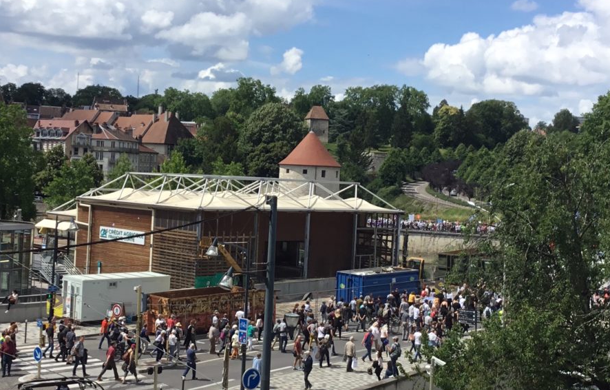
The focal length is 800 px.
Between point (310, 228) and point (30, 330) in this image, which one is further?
point (310, 228)

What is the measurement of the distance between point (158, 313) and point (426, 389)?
35.8 ft

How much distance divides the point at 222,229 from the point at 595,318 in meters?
24.7

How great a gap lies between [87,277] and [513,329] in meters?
19.4

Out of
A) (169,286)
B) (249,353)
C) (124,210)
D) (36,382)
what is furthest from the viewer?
(124,210)

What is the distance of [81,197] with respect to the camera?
152 ft

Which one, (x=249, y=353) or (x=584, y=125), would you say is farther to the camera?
(x=584, y=125)

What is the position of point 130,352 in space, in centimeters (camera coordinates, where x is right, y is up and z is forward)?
(-517, -466, 2370)

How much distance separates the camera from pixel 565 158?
21.5 meters

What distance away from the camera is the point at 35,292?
38930mm

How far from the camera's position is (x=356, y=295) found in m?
37.5

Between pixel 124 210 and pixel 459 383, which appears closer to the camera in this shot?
pixel 459 383

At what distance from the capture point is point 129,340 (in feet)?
85.1

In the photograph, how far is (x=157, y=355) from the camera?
25.6 m

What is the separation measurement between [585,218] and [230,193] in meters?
26.6

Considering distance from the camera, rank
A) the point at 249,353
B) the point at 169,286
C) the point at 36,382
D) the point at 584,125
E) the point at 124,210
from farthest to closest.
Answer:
1. the point at 584,125
2. the point at 124,210
3. the point at 169,286
4. the point at 249,353
5. the point at 36,382

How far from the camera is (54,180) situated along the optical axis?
250 ft

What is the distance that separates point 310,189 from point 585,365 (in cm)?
2831

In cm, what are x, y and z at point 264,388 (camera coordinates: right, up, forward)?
(-84, -402, 1657)

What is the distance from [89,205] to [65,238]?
423 inches

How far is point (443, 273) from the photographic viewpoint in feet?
170

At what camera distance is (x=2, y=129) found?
5891 centimetres

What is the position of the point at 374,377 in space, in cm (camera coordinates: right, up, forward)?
(224, -585, 2554)
